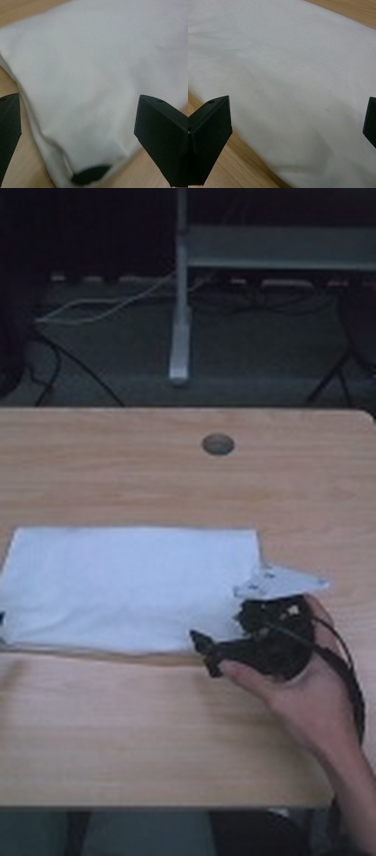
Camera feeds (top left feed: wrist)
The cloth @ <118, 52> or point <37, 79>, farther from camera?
the cloth @ <118, 52>

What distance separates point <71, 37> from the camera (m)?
0.208 meters

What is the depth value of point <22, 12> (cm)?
23.2 centimeters

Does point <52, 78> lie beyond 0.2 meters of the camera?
no

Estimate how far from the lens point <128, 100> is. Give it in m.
0.177 meters

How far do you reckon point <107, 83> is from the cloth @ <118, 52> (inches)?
1.9 inches

